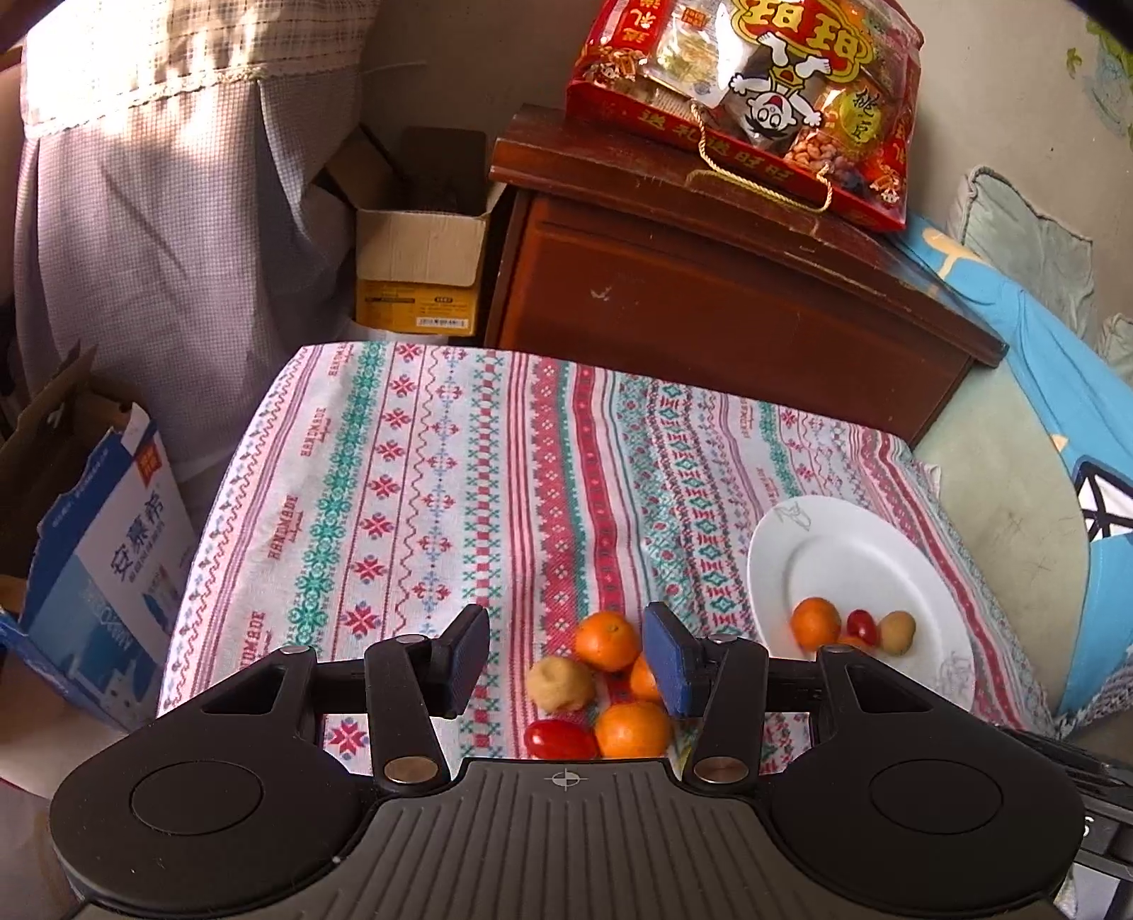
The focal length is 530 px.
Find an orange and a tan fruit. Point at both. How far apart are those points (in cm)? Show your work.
Orange: at (606, 639), depth ≈ 23.1 cm
Tan fruit: at (559, 683), depth ≈ 21.0 cm
Difference across the image ≈ 2.5 cm
Depth difference = 23.1 - 21.0 = 2.1 cm
Straight-line distance = √(difference across the image² + depth difference²) = √(2.5² + 2.1²) = 3.3 cm
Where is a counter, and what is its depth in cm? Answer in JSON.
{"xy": [424, 495], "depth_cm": 28.8}
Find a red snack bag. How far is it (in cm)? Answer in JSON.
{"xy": [750, 98], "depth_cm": 39.3}
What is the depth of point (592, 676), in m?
0.222
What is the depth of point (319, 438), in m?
0.287
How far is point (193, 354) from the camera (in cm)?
39.0
